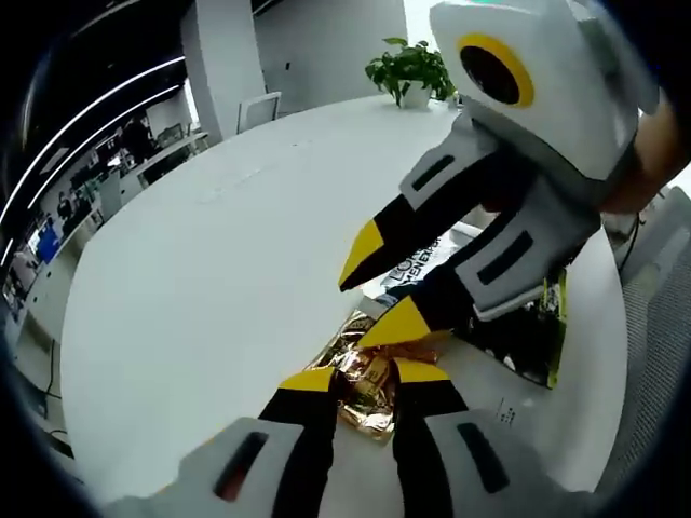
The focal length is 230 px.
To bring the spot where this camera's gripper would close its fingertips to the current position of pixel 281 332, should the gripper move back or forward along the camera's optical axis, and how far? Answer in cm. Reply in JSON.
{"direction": "forward", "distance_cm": 2.1}

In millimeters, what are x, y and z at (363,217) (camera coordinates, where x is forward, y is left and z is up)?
(229, -13, 41)

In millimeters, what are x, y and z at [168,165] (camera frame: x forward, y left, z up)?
(2051, 2341, 1186)

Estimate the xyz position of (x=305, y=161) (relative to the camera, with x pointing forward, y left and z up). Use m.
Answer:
(0.373, 0.081, 0.171)

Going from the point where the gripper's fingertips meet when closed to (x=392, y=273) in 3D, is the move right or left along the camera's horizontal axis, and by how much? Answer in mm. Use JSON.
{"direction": "right", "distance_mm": 34}

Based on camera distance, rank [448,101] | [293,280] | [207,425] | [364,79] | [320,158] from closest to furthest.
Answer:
[207,425] < [293,280] < [320,158] < [448,101] < [364,79]

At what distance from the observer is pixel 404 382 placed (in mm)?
78

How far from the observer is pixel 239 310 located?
162 millimetres

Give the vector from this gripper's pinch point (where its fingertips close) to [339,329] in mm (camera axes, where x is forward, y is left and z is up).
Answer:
(20, 5, 3)

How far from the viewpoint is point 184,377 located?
0.119m

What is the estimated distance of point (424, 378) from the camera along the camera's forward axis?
80 millimetres

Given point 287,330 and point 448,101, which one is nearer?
point 287,330

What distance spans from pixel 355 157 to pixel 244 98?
2702 mm

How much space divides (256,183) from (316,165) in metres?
0.103

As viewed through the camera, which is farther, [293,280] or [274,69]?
[274,69]

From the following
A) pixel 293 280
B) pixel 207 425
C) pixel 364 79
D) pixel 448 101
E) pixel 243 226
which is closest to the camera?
pixel 207 425

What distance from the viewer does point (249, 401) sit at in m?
0.110

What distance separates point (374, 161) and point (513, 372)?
1.088 feet

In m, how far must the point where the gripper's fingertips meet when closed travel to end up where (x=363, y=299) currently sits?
0.042

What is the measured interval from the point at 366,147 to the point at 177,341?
416 mm

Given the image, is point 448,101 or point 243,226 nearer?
point 243,226

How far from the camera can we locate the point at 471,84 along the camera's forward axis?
0.184 feet

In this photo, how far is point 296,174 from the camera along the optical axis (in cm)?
33.5

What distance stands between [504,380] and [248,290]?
200 millimetres

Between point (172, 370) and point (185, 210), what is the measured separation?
0.297 m

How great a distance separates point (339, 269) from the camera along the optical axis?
182 millimetres

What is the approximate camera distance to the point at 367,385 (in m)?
0.114
